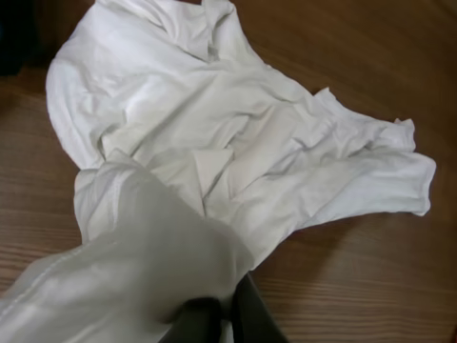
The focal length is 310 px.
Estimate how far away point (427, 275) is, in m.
0.51
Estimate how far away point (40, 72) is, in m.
0.28
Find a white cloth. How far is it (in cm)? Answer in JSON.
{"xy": [280, 163], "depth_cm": 36.7}
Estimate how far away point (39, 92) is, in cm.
27.6
